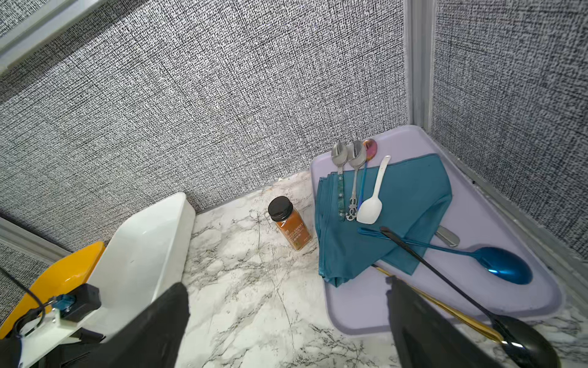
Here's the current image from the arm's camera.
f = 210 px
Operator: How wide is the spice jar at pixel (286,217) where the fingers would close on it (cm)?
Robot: 4.4
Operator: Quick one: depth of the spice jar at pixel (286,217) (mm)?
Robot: 356
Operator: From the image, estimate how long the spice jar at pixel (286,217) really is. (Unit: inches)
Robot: 4.3
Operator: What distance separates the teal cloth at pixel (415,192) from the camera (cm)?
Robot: 37.9
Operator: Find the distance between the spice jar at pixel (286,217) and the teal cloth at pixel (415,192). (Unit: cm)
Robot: 24.2
